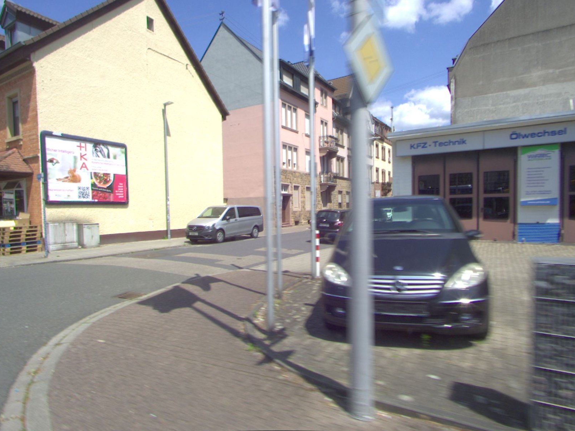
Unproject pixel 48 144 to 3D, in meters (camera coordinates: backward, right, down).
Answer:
(-14.02, -9.64, -2.75)

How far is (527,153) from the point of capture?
39.5 feet

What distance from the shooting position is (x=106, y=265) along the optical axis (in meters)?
10.3

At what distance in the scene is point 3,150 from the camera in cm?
1558

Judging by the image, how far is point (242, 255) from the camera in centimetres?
1262

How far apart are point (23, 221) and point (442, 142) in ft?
54.5

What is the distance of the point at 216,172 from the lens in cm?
2288

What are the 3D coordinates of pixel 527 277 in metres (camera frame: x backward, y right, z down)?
(-6.97, 4.66, 1.16)

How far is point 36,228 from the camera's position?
13849mm

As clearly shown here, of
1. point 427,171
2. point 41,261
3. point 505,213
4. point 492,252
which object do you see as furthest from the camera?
point 427,171

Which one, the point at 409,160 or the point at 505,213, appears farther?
the point at 409,160

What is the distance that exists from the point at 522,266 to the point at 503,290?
3234 mm

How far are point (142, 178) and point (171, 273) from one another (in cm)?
1037

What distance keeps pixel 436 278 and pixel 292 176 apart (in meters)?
28.2

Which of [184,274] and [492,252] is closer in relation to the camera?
[184,274]

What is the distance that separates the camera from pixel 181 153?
20312 millimetres

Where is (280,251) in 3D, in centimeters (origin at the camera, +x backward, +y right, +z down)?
(-570, -11, 56)

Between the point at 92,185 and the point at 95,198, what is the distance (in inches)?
21.8

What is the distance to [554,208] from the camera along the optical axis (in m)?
11.8

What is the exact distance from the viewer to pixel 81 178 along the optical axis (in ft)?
49.7

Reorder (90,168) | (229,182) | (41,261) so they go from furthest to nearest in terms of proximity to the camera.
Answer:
(229,182) > (90,168) > (41,261)

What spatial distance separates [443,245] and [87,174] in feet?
51.6

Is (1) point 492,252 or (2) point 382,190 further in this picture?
(1) point 492,252
